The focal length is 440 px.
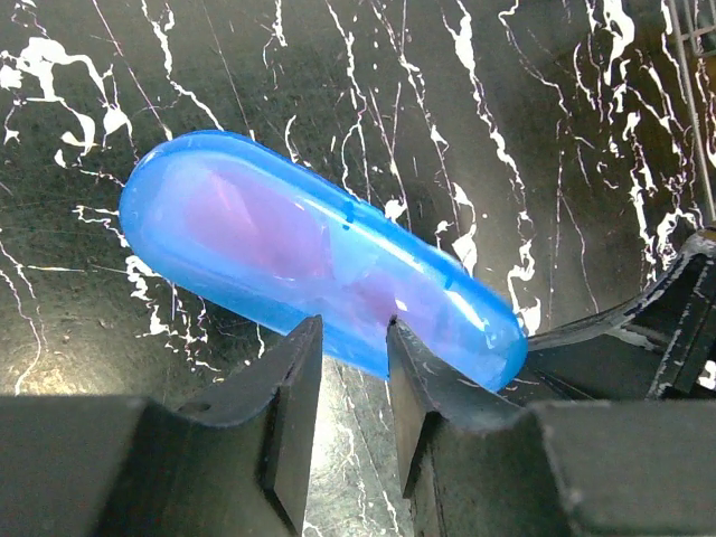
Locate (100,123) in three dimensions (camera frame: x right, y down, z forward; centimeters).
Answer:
(-9.9, -5.7, 16.5)

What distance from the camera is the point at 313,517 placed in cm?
20.6

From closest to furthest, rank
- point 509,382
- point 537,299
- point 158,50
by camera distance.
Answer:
point 158,50, point 509,382, point 537,299

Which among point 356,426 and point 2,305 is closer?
point 2,305

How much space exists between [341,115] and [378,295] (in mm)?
96

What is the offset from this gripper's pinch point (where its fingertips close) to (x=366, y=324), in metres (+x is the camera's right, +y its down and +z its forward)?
(0.004, 0.000, 0.010)

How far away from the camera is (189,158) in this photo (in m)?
0.14

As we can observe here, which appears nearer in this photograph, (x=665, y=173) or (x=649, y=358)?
(x=649, y=358)

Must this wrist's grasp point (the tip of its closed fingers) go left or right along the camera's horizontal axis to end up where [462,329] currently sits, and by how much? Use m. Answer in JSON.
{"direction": "right", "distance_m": 0.041}

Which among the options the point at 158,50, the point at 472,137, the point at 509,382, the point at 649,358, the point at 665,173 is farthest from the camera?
the point at 665,173

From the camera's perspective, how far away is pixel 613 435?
0.105 ft

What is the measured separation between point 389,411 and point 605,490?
0.20 metres

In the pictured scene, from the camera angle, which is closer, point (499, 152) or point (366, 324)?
point (366, 324)

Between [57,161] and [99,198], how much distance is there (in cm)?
1.9

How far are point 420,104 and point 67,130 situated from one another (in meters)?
0.15

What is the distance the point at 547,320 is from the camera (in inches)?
10.26

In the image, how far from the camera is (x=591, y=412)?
1.31 inches

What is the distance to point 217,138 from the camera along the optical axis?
147mm

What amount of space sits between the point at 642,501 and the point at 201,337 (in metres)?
0.18

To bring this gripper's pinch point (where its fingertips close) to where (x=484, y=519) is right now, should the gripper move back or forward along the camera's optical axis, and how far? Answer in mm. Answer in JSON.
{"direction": "back", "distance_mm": 102}

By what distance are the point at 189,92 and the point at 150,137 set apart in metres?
0.03

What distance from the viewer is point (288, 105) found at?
0.635ft

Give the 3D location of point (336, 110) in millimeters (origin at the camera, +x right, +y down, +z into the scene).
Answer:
(-11, -76, 203)

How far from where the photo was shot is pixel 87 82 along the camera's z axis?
0.16m

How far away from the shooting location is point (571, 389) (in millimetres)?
178

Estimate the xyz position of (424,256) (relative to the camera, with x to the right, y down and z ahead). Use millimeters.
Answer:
(23, -6, 158)

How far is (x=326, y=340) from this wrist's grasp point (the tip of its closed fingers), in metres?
0.02
